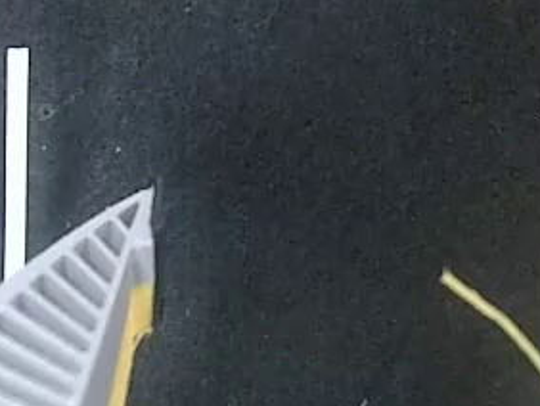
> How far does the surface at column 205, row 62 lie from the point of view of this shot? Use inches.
It's roughly 7in from the lens.
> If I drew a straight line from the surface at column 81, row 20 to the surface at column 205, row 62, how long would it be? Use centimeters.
I get 3cm.
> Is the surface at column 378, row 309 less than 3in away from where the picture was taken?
No.
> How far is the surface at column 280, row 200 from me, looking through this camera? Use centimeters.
Its depth is about 18cm.
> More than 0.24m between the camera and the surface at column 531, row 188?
No.
